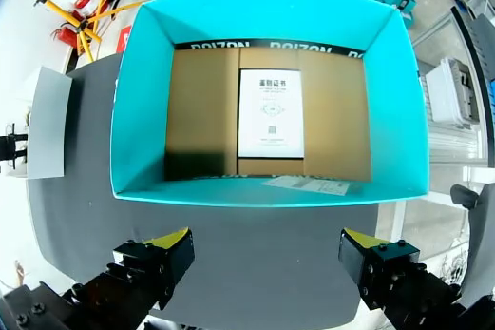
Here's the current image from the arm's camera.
Question: which is deeper the white paper sheet or the teal shoebox
Answer: white paper sheet

Question: Quick check: the white paper sheet wider than 20 cm? True or false?
Answer: False.

